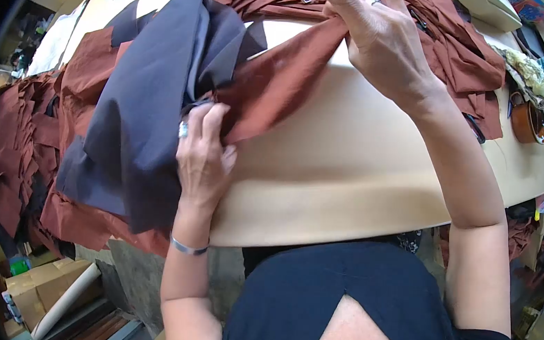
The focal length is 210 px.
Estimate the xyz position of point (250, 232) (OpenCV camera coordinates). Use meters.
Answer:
(-0.033, 0.090, 0.298)

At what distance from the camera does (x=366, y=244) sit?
0.262 meters

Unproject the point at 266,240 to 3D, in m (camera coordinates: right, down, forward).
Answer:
(-0.009, 0.099, 0.290)

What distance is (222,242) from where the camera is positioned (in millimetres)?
304

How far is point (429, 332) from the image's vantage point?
110 millimetres

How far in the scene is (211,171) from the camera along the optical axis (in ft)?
0.734

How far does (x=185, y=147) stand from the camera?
0.212 metres

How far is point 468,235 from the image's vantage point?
156mm

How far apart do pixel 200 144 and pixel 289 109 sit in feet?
0.312

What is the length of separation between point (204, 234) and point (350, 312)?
0.192 m

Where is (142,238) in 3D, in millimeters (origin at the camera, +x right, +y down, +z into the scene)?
(-235, 117, 316)

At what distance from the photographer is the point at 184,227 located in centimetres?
23.8

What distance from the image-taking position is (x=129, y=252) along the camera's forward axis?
4.591 ft

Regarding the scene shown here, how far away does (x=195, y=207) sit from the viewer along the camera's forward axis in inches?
9.17

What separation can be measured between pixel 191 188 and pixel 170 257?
11.4 centimetres
